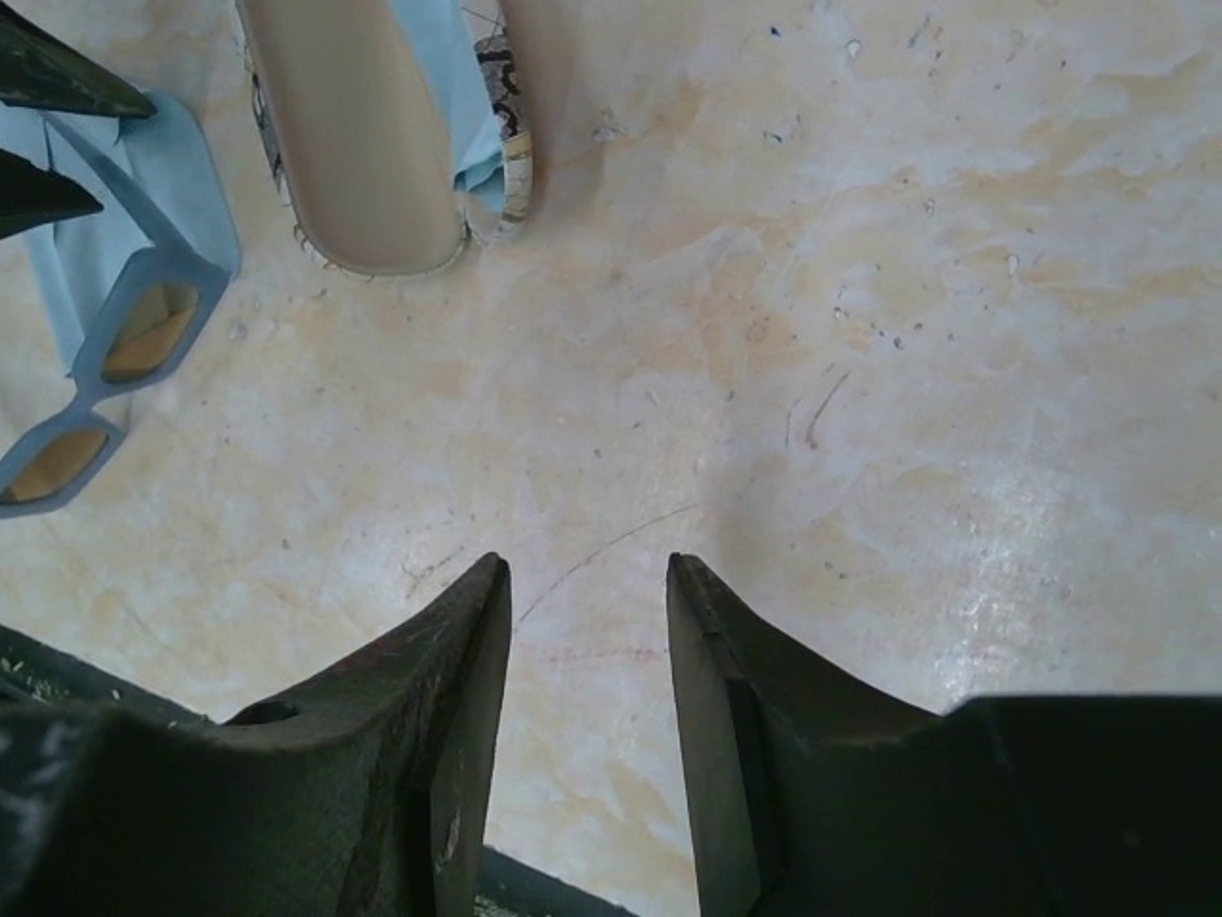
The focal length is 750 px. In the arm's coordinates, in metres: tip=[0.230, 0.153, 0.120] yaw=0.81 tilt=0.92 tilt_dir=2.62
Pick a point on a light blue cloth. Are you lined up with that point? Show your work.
Light blue cloth: pixel (455, 85)
Going straight down, the gripper lands at: (692, 527)
Offset right in the picture ≈ -0.071 m
Offset up in the picture ≈ 0.143 m
Picture right, in the arm's axes = (cos(yaw), sin(yaw)) = (cos(0.81), sin(0.81)) = (0.689, 0.724)
Picture up, in the arm's axes = (-sin(yaw), cos(yaw)) = (-0.724, 0.689)
Move = offset right · picture right + offset up · picture up = -0.071 · (0.689, 0.724) + 0.143 · (-0.724, 0.689) = (-0.152, 0.047) m
Goal = tip + move = (0.230, 0.153) + (-0.152, 0.047) = (0.078, 0.200) m
Distance to move = √((-0.152)² + 0.047²) = 0.159 m
Lined up (within 0.02 m)? 0.159 ≥ 0.02, so no
